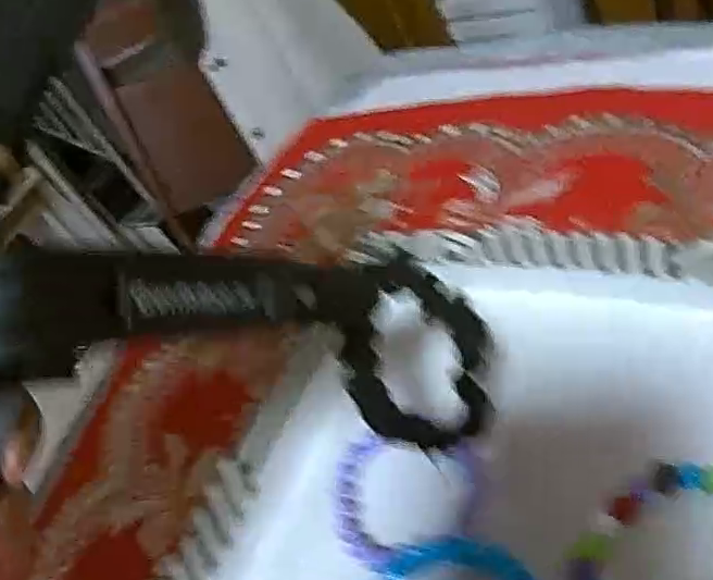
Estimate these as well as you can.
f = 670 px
<question>delta depth the spot at x=433, y=227 vs the spot at x=364, y=565? Answer in metres. Reply in plain English.</question>
<answer>The camera's distance to the spot at x=433, y=227 is greater than its distance to the spot at x=364, y=565 by 0.135 m.</answer>
<question>delta depth the spot at x=421, y=54 vs the spot at x=521, y=305? Answer in metres. Reply in plain English.</question>
<answer>The camera's distance to the spot at x=421, y=54 is greater than its distance to the spot at x=521, y=305 by 0.277 m.</answer>
<question>delta depth the spot at x=480, y=9 vs the spot at x=245, y=360? Answer in metres. Reply in plain English.</question>
<answer>The camera's distance to the spot at x=480, y=9 is greater than its distance to the spot at x=245, y=360 by 0.674 m.</answer>
